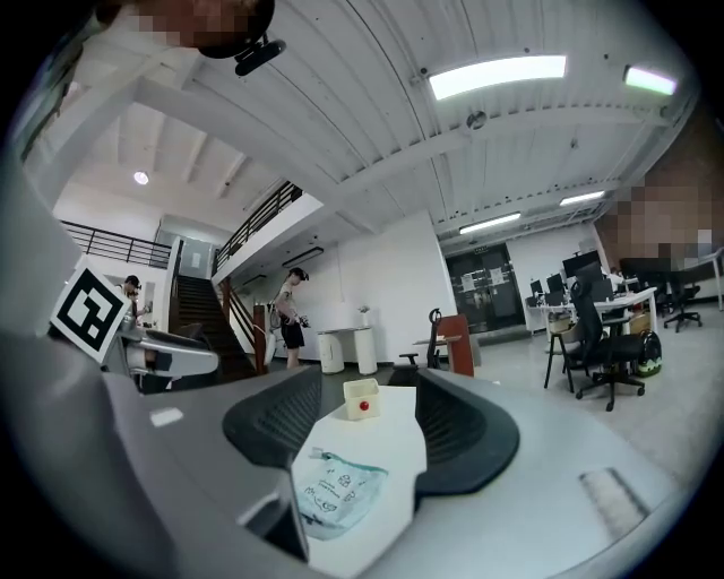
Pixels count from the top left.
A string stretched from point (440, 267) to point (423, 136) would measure 1.80 meters.
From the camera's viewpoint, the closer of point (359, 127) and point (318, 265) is point (359, 127).
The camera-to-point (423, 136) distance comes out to 1.44 meters.
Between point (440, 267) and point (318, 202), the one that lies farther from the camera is point (440, 267).
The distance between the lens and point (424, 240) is 2.68 meters.
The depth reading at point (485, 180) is 2.08 meters.
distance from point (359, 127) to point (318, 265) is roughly 2.90 meters
